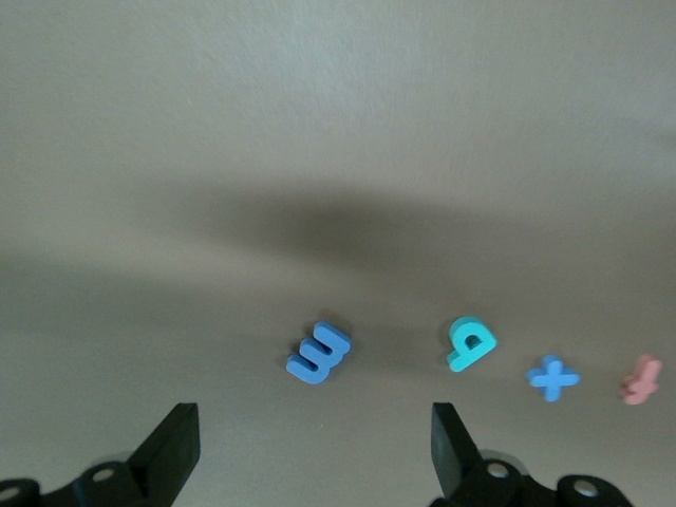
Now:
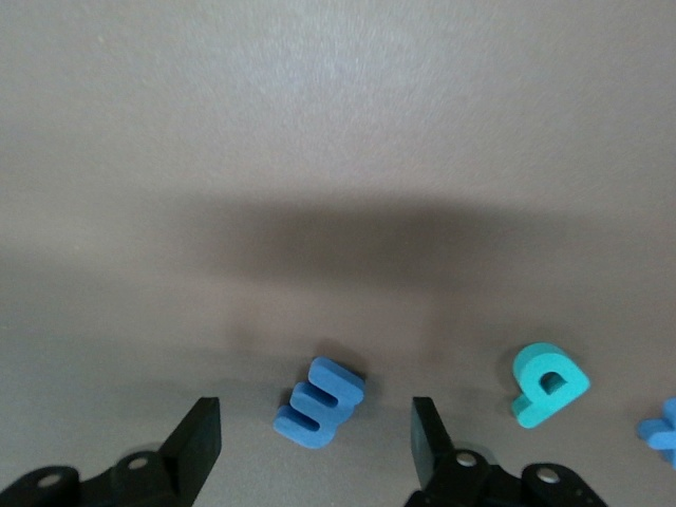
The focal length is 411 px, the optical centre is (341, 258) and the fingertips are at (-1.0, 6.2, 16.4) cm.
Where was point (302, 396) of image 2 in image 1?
[308, 347]
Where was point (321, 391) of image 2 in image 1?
[321, 344]
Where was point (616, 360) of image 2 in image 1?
[514, 328]
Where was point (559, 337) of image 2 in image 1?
[479, 312]
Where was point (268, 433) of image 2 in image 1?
[281, 373]
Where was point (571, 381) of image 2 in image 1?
[485, 341]
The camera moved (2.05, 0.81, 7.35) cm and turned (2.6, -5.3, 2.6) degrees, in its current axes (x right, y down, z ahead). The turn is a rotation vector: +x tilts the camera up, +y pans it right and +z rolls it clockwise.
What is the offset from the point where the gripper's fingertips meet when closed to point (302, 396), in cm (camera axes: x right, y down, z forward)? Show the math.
In image 1: (308, 347)
Lens distortion: small
Without the rotation = (308, 347) rotated by (-2.6, 5.3, -2.6) degrees = (350, 367)
Shift in x = 350 - 302 = 48 px
Pixels from centre = 350 - 341 = 9 px
Depth = (focal length * move right - pixels from centre * move ahead) / shift = (411 * 2.05 - 9 * 7.35) / 48 = (842.55 - 66.15) / 48 = 776.4 / 48 = 16.2 cm
Right of the camera = (x - centre x) * depth / focal length = (302 - 341) * 16.2 / 411 = -1.5 cm
Down from the camera = (y - centre y) * depth / focal length = (396 - 258) * 16.2 / 411 = 5.4 cm
Offset = (right, down, depth) - fingertips = (-1.5, 5.4, 16.2) - (-1.0, 6.2, 16.4) = (-0.5, -0.8, -0.2) cm
Between the fingers? yes
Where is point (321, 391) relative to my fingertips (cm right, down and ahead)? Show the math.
In image 1: (321, 344)
Lens distortion: small
Without the rotation = (321, 344) rotated by (-2.6, 5.3, -2.6) degrees = (363, 364)
Shift in x = 363 - 321 = 42 px
Pixels from centre = 363 - 341 = 22 px
Depth = (focal length * move right - pixels from centre * move ahead) / shift = (411 * 2.05 - 22 * 7.35) / 42 = (842.55 - 161.7) / 42 = 680.85 / 42 = 16.2 cm
Right of the camera = (x - centre x) * depth / focal length = (321 - 341) * 16.2 / 411 = -0.8 cm
Down from the camera = (y - centre y) * depth / focal length = (391 - 258) * 16.2 / 411 = 5.2 cm
Offset = (right, down, depth) - fingertips = (-0.8, 5.2, 16.2) - (-1.0, 6.2, 16.4) = (0.2, -1.0, -0.2) cm
Between the fingers? yes
